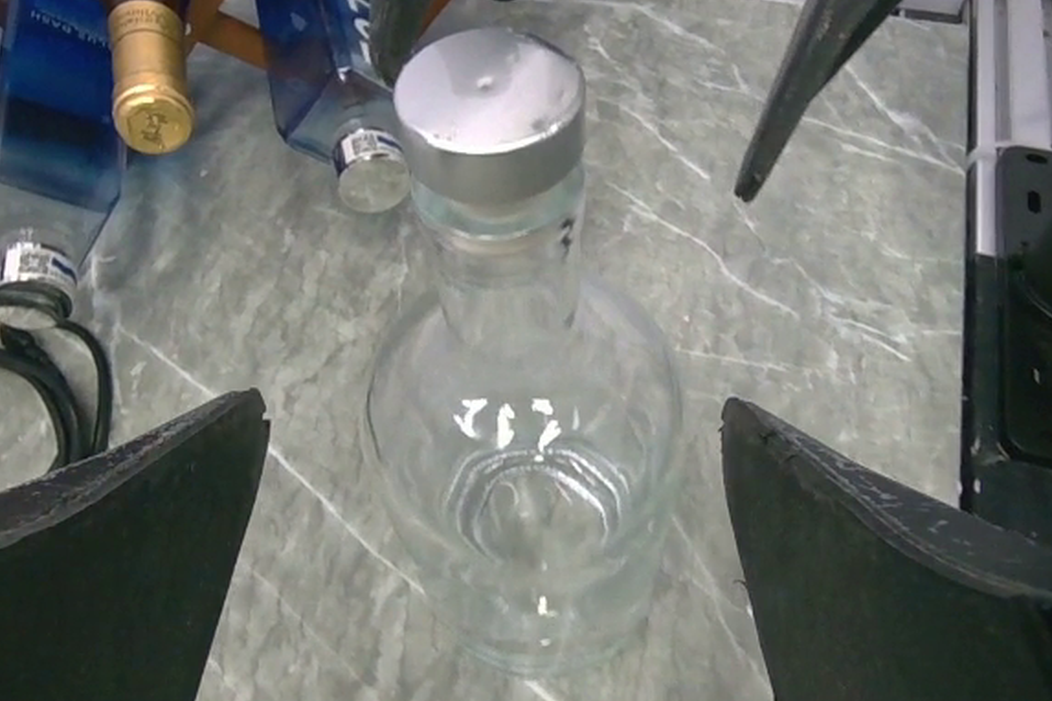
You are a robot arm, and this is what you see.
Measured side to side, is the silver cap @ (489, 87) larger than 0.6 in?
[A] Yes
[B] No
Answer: A
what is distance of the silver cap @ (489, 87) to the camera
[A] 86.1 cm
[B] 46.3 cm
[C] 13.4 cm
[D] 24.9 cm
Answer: C
